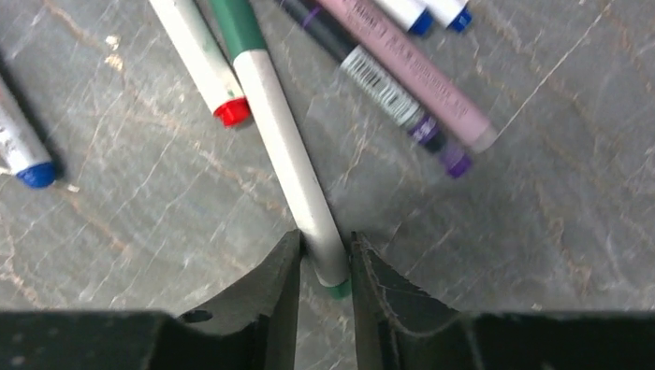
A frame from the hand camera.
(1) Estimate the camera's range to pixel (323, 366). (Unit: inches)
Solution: about 6.2 in
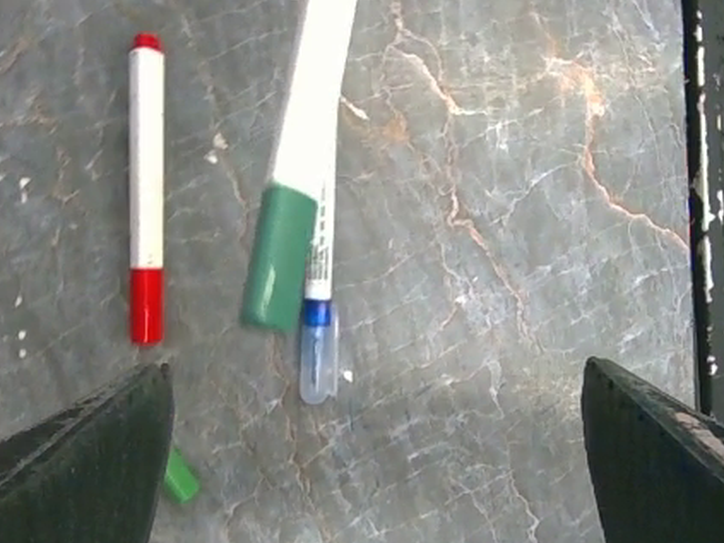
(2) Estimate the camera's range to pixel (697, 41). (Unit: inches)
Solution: about 13.2 in
